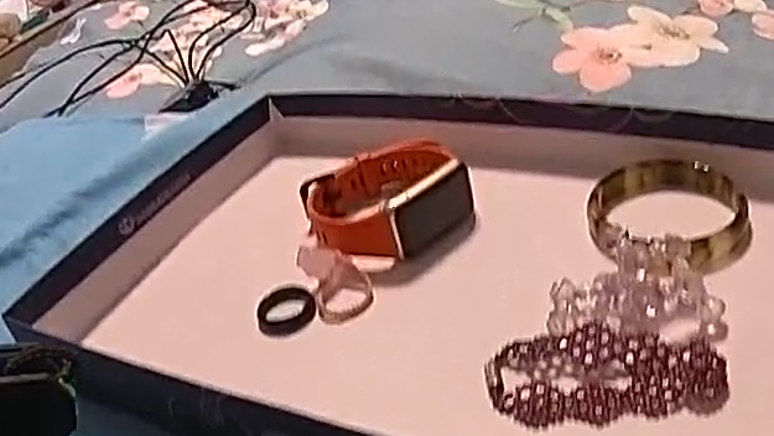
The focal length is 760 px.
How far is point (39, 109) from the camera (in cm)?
85.7
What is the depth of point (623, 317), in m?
0.239
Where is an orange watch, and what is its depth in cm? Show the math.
Position in the image: (399, 200)
Edges: (311, 228), (468, 182)
Size in pixels = √((468 − 311)² + (228 − 182)²) = 164 px
Actual size ≈ 6.4 cm
Depth = focal length × actual size / size in pixels = 760 × 6.4 / 164 = 29.7 cm
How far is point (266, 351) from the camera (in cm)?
26.5
